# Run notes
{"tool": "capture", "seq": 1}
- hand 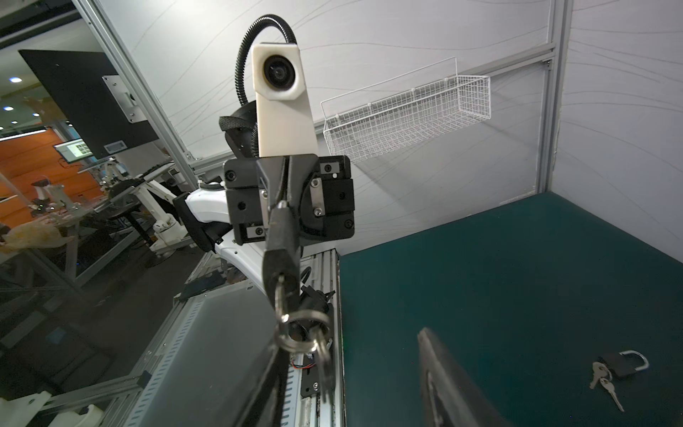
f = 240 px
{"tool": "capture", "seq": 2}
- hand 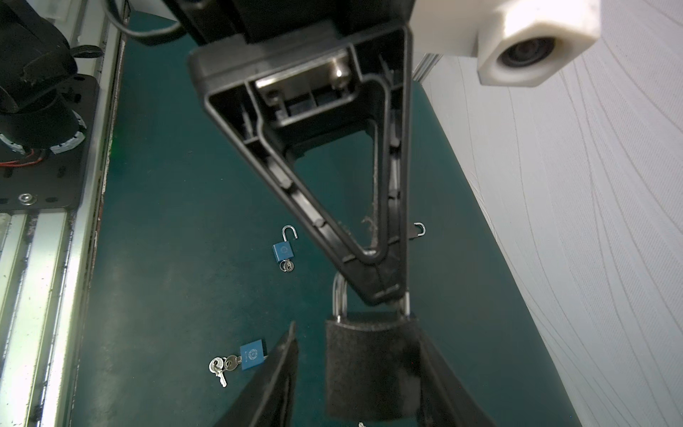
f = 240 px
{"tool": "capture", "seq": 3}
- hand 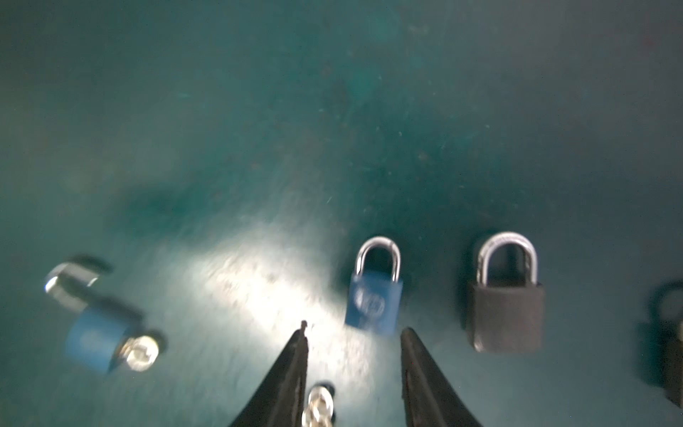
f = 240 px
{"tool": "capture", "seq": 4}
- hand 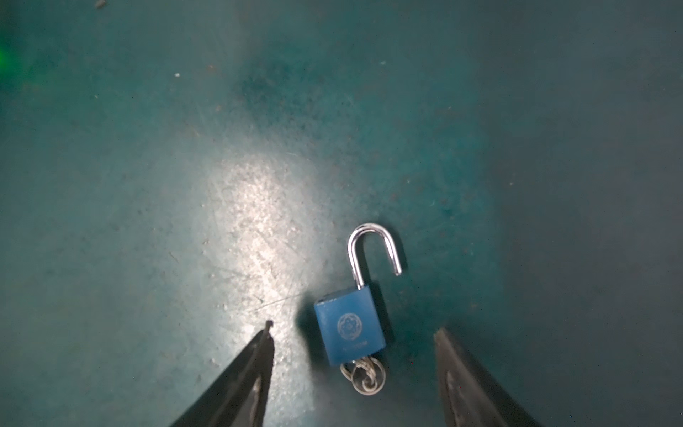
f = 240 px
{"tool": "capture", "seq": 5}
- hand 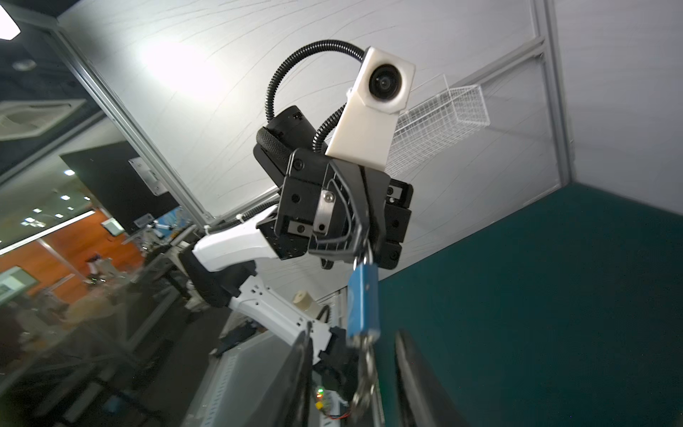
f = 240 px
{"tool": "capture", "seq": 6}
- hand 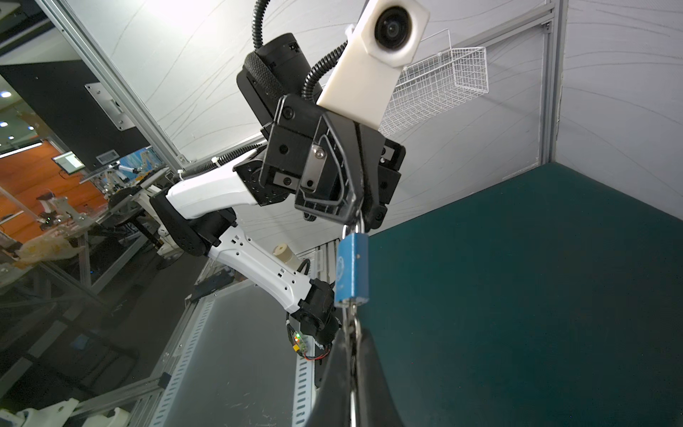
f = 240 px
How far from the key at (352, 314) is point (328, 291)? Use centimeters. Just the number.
44.3
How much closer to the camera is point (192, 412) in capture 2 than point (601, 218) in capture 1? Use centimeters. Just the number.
38.8
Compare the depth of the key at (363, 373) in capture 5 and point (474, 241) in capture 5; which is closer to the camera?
key at (363, 373) in capture 5
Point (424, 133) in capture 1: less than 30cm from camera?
no
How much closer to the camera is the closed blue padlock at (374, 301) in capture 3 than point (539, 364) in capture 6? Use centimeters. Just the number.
28.2
